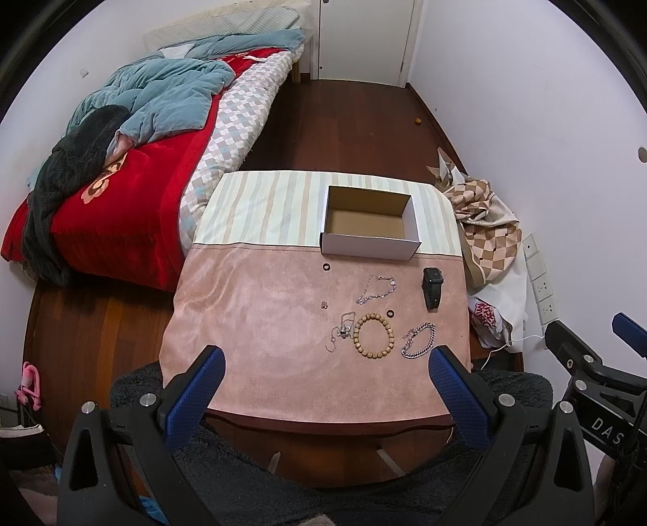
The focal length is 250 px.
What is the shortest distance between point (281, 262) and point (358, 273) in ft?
0.477

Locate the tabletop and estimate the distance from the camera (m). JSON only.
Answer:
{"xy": [259, 324], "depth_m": 0.411}

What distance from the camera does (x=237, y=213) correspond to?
51.2 centimetres

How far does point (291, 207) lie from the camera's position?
0.523m

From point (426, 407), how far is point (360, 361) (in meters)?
0.146

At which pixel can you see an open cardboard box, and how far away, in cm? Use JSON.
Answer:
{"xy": [370, 229], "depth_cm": 50.5}

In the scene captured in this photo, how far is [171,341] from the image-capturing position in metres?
0.376

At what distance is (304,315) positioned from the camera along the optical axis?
0.423 metres

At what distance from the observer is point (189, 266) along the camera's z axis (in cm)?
45.2

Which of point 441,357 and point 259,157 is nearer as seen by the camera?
point 441,357

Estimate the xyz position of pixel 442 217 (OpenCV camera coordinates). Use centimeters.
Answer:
(27.7, -13.6, 52.7)

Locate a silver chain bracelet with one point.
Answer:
(419, 345)

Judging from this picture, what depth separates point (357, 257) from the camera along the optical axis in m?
0.477

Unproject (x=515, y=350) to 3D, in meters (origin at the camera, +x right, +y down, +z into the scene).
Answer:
(0.694, 0.276, 0.676)

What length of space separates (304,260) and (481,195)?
2.516ft

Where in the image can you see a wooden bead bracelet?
(373,336)

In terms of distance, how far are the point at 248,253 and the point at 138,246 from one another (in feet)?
1.147

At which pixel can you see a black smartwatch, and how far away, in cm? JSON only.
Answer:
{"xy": [432, 286], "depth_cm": 40.8}

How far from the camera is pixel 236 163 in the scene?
2.065ft

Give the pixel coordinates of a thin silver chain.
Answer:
[376, 289]

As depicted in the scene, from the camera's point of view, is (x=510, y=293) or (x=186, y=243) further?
(x=510, y=293)

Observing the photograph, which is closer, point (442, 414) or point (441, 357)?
point (441, 357)

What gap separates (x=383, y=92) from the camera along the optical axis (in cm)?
175.5
